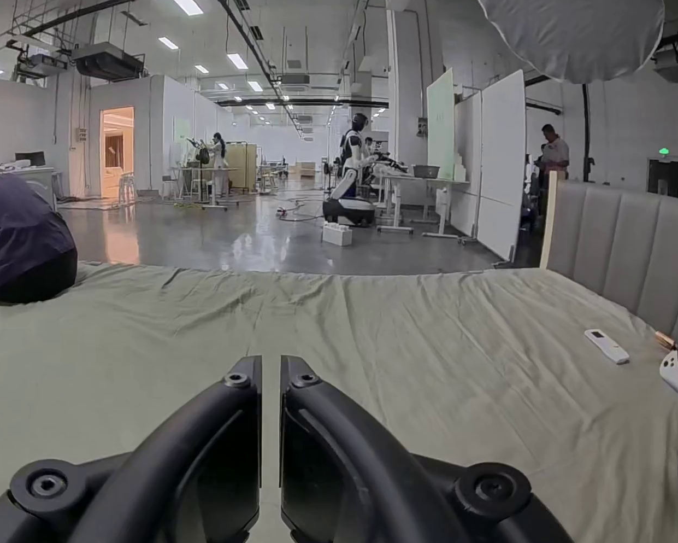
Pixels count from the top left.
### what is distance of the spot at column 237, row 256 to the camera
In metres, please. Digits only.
2.830

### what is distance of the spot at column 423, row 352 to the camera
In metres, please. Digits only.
0.611

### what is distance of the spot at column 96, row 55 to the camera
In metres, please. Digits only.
3.702

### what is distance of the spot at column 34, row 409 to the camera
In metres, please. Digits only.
0.284

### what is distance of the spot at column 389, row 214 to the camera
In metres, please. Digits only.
4.756

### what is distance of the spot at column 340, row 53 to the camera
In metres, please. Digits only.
6.503

